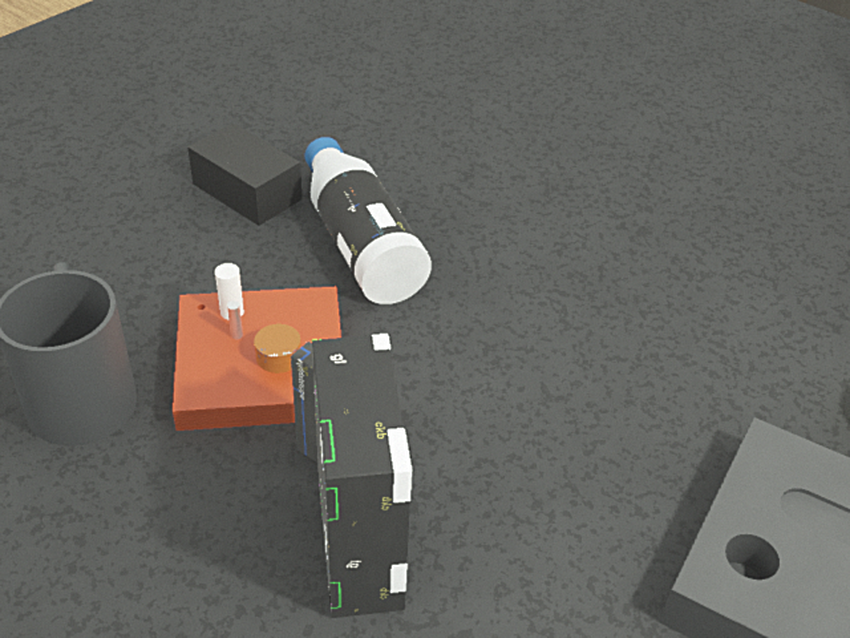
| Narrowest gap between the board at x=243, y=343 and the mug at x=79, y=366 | 2.7 centimetres |
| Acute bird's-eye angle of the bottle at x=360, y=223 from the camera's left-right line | 67 degrees |
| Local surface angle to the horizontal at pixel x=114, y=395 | 90 degrees |
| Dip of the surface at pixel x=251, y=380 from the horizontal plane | 0 degrees |
